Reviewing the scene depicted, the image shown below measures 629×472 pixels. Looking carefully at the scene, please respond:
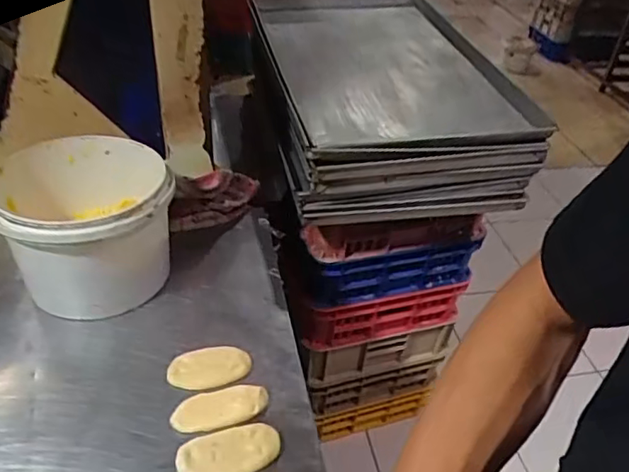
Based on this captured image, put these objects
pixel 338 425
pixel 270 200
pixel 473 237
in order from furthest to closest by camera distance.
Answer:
pixel 338 425, pixel 473 237, pixel 270 200

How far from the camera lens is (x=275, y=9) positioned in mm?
1330

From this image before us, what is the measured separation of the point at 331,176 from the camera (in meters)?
0.949

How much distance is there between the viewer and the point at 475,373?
405 millimetres

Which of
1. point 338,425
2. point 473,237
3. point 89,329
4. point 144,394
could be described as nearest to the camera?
point 144,394

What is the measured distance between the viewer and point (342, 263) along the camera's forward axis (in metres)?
1.141

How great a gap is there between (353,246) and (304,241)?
11.0 cm

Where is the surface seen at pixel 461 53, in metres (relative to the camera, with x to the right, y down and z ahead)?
(0.324, -0.401, 1.242)

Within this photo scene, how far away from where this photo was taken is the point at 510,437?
16.15 inches

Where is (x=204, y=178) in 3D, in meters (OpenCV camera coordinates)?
(-0.171, -0.090, 0.890)

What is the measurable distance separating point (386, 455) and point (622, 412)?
1.434 m

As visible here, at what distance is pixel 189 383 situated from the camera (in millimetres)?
691

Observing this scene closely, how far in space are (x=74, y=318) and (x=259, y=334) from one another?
0.817ft

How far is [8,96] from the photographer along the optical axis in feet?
2.682

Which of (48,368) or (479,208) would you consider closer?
(48,368)

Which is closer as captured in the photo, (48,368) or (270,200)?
(48,368)

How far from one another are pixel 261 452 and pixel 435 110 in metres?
0.844

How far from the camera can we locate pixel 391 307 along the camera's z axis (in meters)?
1.294

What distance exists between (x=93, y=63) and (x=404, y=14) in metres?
0.828

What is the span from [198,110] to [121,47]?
0.138 metres

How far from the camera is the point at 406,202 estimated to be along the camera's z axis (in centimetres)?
102.8

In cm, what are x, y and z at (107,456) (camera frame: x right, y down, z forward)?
(-22.4, 23.8, 62.1)

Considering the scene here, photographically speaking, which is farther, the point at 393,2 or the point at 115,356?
the point at 393,2
